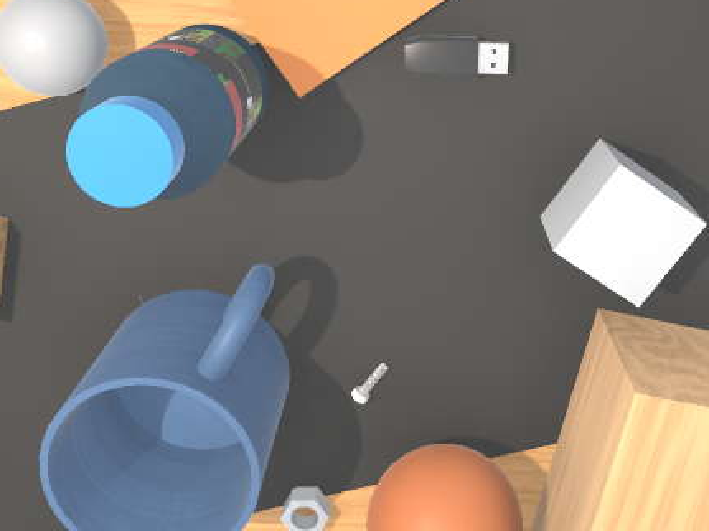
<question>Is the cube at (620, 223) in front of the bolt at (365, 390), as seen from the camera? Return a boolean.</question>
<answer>true</answer>
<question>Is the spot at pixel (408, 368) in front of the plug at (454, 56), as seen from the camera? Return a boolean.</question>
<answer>false</answer>
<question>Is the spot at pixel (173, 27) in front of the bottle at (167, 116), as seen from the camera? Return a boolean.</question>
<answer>false</answer>
